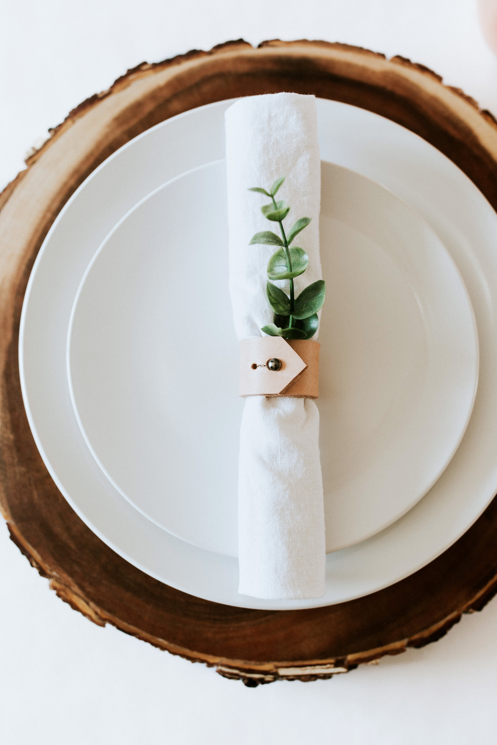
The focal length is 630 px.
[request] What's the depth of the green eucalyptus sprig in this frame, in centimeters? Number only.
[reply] 32.2
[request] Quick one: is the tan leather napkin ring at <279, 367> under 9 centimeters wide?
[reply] yes
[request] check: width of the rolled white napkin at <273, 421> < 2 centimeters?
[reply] no
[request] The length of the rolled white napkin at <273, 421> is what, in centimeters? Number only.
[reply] 26.8
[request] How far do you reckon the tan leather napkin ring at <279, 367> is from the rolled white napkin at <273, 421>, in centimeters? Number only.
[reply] 3.0
